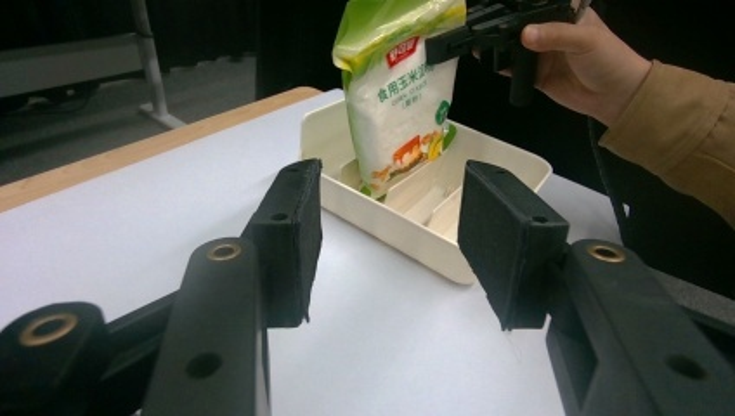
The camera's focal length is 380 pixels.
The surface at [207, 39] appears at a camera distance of 2.280 m.
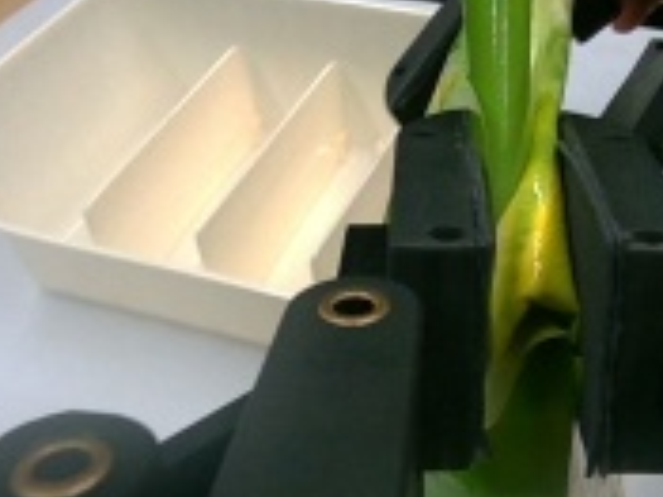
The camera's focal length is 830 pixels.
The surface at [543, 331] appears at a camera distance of 0.091 m.
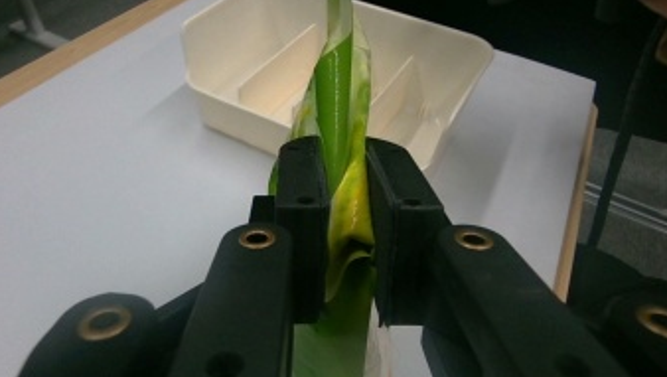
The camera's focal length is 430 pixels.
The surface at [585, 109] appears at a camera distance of 0.467 m.
